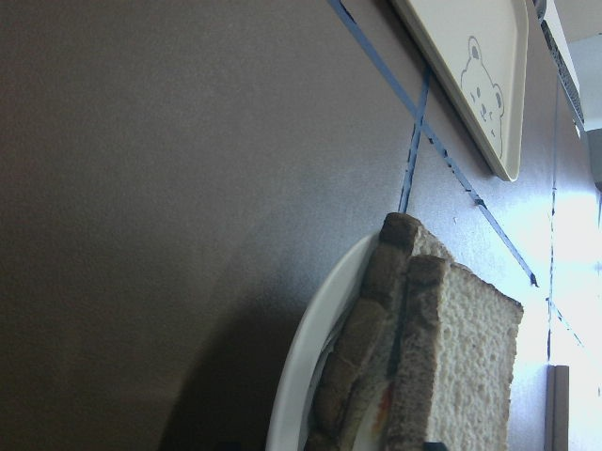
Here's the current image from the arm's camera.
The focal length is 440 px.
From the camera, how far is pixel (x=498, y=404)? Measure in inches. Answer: 7.2 in
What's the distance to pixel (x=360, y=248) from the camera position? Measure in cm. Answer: 16.4 cm
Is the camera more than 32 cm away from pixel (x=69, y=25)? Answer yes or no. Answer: no
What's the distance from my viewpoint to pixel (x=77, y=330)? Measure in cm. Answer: 12.7 cm
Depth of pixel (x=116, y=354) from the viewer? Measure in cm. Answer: 13.5 cm
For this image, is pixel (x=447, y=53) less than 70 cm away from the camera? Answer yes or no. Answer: yes
